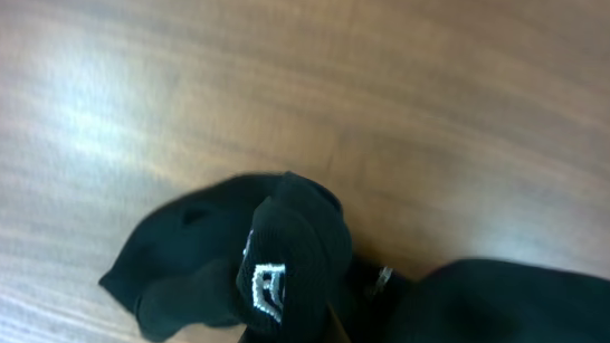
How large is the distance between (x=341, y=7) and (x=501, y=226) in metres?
0.288

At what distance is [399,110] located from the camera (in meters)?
0.379

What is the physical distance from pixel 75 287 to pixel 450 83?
1.368ft

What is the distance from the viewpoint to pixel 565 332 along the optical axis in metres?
0.356

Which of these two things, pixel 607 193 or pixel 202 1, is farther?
pixel 607 193

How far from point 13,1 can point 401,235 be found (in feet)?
1.381

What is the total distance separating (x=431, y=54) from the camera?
0.389 meters

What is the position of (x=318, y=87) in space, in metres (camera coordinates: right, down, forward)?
(0.014, -0.084, 0.364)

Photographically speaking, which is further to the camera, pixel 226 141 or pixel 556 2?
pixel 556 2

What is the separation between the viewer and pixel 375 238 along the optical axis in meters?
0.367

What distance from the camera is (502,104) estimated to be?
40.2 centimetres

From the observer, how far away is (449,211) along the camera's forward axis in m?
0.383

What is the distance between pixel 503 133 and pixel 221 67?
308mm

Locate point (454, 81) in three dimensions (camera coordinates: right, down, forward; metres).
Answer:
(0.160, -0.097, 0.393)

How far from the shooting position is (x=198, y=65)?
13.49 inches

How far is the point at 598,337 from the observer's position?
36.3cm

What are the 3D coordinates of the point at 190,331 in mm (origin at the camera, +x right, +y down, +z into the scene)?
(-106, 147, 329)

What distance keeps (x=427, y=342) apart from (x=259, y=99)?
27.5cm

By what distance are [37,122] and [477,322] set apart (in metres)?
0.441

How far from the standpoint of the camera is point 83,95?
322 mm
